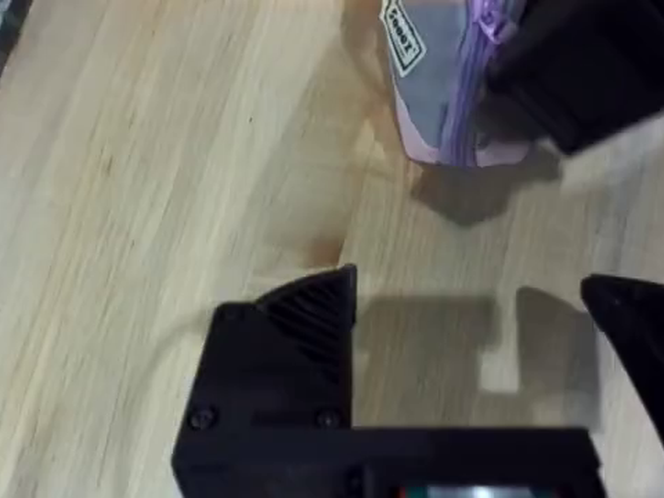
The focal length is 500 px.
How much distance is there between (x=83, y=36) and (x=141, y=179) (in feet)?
0.332

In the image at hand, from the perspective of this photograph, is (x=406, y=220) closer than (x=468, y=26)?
No

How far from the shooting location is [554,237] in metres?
0.286

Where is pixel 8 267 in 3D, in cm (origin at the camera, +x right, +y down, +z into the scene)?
(-18.3, 1.1, 29.7)

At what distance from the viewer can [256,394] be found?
11.3 centimetres

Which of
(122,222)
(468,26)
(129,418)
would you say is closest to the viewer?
(468,26)

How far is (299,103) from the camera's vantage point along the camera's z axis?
0.307m

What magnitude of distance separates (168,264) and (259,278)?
53 millimetres

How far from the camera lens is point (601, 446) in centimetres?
26.3

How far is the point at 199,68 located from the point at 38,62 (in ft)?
0.326

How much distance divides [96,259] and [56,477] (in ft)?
0.388

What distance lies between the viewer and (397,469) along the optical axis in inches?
3.50

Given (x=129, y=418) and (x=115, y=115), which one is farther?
(x=115, y=115)

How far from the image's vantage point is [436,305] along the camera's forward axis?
282 mm

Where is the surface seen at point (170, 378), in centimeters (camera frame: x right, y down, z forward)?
(-8.8, 7.1, 28.1)

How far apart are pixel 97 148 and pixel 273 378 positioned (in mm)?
245

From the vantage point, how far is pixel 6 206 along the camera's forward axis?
0.303 m

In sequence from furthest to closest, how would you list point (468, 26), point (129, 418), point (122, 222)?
point (122, 222), point (129, 418), point (468, 26)

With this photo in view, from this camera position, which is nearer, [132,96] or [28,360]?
[28,360]

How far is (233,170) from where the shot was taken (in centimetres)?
30.1

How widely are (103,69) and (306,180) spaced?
144 mm

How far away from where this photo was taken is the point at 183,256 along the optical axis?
0.962 feet

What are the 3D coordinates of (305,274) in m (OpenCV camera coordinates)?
(-0.015, 0.015, 0.288)
